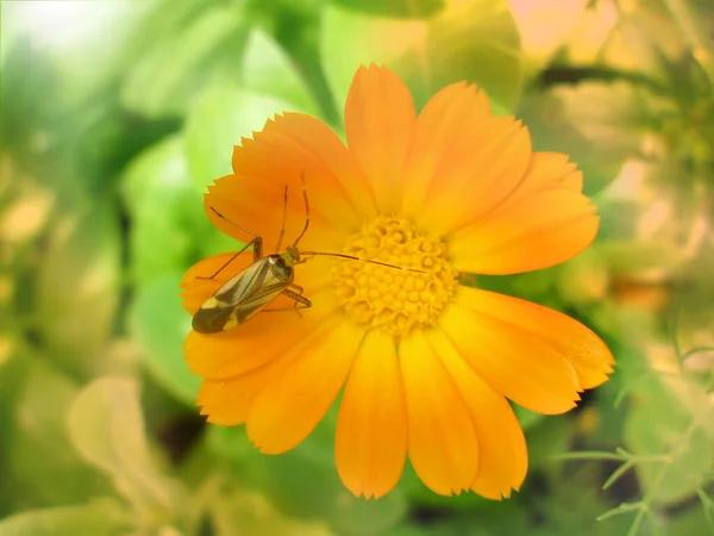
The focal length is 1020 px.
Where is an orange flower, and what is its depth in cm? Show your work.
Position in the image: (396, 316)
Endpoints: (382, 494), (400, 80)
Span in pixels = √((400 − 382)² + (494 − 80)²) = 414 px
Real span ≈ 2.9 cm
Distance = focal length × real span ÷ span in pixels = 1020 × 2.9 ÷ 414 = 7.1 cm
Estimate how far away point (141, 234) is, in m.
0.081
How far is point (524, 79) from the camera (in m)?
0.076
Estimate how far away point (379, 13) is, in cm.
7.8
